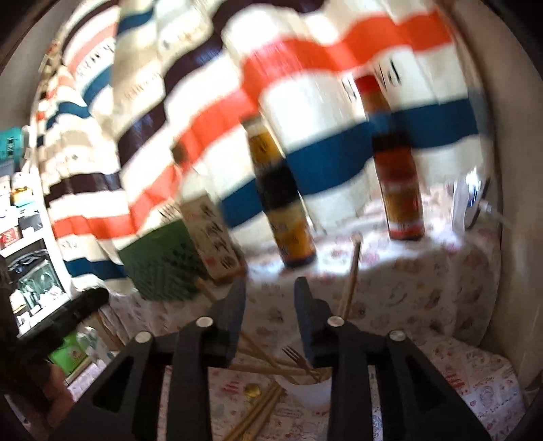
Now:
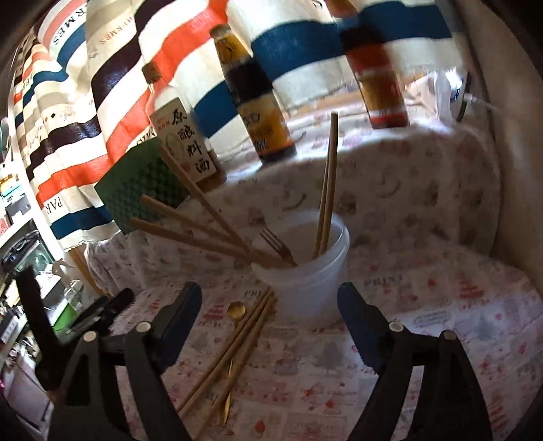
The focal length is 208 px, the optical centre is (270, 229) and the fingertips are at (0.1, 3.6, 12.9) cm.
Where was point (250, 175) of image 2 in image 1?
[273, 279]
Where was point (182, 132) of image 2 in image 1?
[209, 228]
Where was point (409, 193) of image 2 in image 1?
[414, 301]
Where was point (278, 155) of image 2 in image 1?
[300, 262]
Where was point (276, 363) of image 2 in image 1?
[285, 436]
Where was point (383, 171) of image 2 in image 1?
[393, 287]
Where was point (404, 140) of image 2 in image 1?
[416, 260]
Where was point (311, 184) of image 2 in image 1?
[329, 295]
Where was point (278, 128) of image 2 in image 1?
[302, 237]
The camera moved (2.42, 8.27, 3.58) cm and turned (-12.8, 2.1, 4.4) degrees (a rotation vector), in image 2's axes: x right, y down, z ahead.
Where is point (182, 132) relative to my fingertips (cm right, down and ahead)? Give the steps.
Same point in image 1: (209, 228)
Lens distortion: too large to triangulate
Estimated depth: about 27.0 cm
Right of the camera: about -13.3 cm
Down from the camera: about -14.6 cm
From the fingertips = (right, down, depth) - fingertips = (-13.3, -14.6, 27.0) - (0.1, 3.6, 12.9) = (-13.4, -18.2, 14.1) cm
Would closing now pinch that exact spot? no
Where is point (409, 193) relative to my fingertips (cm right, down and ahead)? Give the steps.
Same point in image 1: (414, 301)
Lens distortion: too large to triangulate
Estimated depth: about 23.3 cm
Right of the camera: about 18.9 cm
Down from the camera: about -4.9 cm
From the fingertips = (right, down, depth) - fingertips = (18.9, -4.9, 23.3) - (0.1, 3.6, 12.9) = (18.8, -8.5, 10.4) cm
Would closing now pinch that exact spot? no
